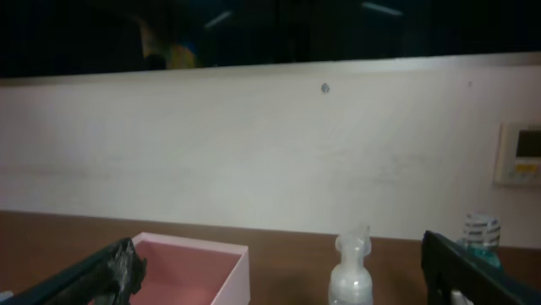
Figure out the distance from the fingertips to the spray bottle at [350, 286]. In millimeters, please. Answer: It's 209 millimeters.
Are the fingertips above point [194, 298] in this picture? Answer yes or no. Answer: Yes.
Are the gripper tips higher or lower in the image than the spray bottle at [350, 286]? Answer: The gripper tips are higher in the image.
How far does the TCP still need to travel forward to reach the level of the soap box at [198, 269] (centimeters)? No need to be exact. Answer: Roughly 25 centimeters ahead of the tips.
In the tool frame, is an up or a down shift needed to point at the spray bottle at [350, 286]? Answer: Move the gripper down.
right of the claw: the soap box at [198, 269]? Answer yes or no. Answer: no
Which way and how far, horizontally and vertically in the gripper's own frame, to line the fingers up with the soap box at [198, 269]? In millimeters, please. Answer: Move the gripper 114 millimeters to the left and 283 millimeters down.
